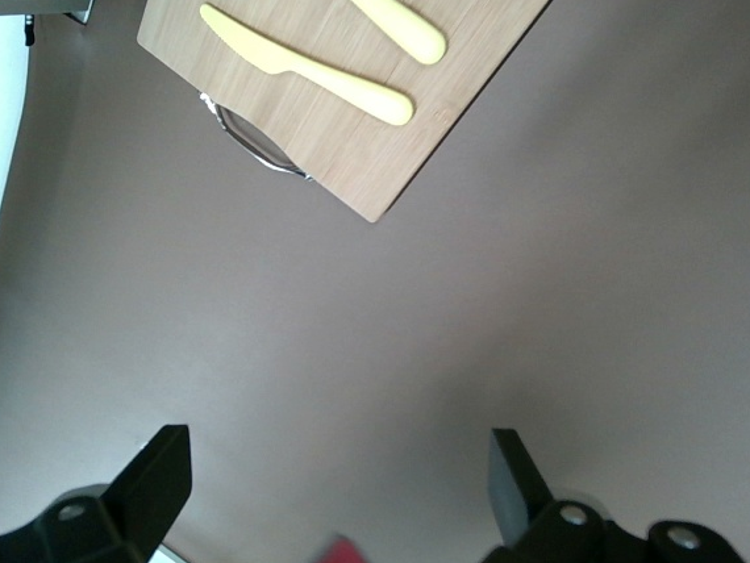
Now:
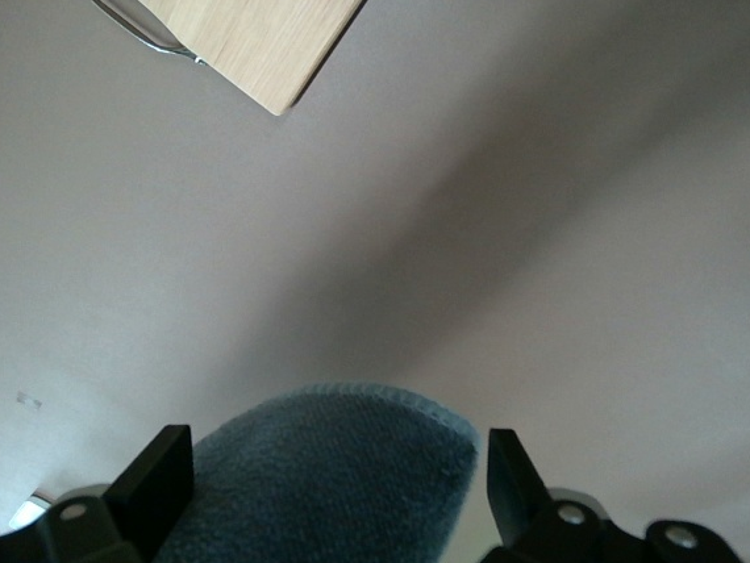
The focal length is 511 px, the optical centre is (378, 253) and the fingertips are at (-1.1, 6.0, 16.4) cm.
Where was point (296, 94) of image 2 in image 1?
[389, 204]
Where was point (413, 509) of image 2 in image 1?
out of view
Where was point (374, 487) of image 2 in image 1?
out of view
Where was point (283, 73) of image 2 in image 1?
[379, 189]
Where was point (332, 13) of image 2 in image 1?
[422, 144]
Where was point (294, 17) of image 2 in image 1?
[389, 147]
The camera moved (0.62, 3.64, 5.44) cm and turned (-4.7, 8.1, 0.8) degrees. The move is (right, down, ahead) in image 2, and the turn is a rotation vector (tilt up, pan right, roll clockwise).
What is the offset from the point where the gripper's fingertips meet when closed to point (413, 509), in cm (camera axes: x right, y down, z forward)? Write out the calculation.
Same point in image 1: out of view, so can't triangulate
Depth by eye: about 14.8 cm
Right of the camera = (x - centre x) * depth / focal length = (413 - 378) * 14.8 / 511 = 1.0 cm
Down from the camera = (y - centre y) * depth / focal length = (509 - 253) * 14.8 / 511 = 7.4 cm
From the fingertips = (right, down, depth) - fingertips = (1.0, 7.4, 14.8) - (-1.1, 6.0, 16.4) = (2.1, 1.4, -1.6) cm
Is that point where the fingertips would close? maybe
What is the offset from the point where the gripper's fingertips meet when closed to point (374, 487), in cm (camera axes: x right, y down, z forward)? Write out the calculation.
Same point in image 1: out of view, so can't triangulate
Depth by eye: about 14.8 cm
Right of the camera = (x - centre x) * depth / focal length = (374 - 378) * 14.8 / 511 = -0.1 cm
Down from the camera = (y - centre y) * depth / focal length = (487 - 253) * 14.8 / 511 = 6.8 cm
From the fingertips = (right, down, depth) - fingertips = (-0.1, 6.8, 14.8) - (-1.1, 6.0, 16.4) = (1.0, 0.8, -1.6) cm
Is that point where the fingertips would close? yes
